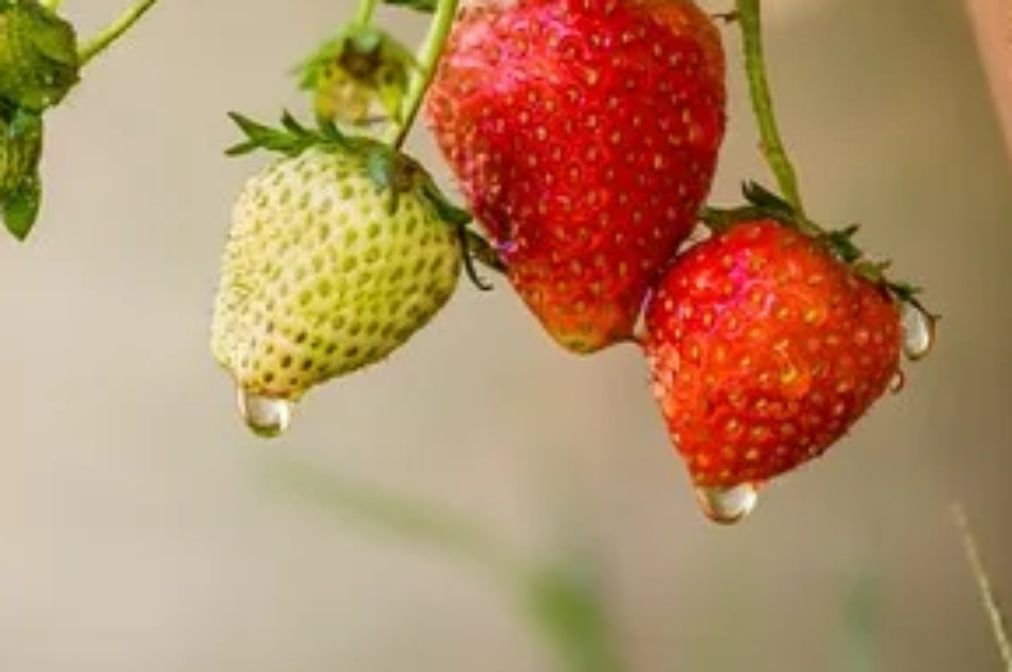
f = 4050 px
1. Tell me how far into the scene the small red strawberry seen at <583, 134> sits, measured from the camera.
~36.5 centimeters
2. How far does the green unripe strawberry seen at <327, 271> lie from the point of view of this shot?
~35.8 centimeters
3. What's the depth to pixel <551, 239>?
~36.9 centimeters
